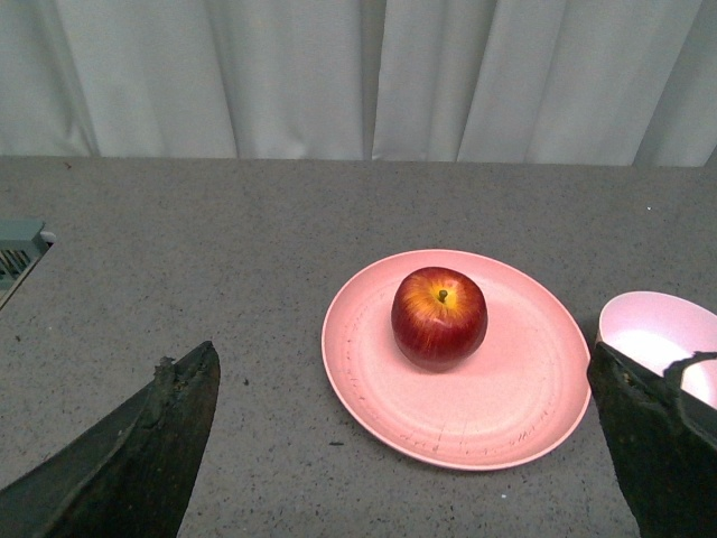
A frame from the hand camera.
- With respect to the picture, does the plate at pixel [496, 411] head down or up to reach the apple?
- Up.
- Are the jaws located right of the plate at pixel [496, 411] in this frame? Write 1 for yes and 0 for no.
- 0
- Does pushing the gripper 260 millimeters ahead make its fingertips overshoot the apple? Write 1 for yes and 0 for no.
- 1
- Would a rightward motion of the gripper carry it toward the apple? Write 1 for yes and 0 for no.
- 1
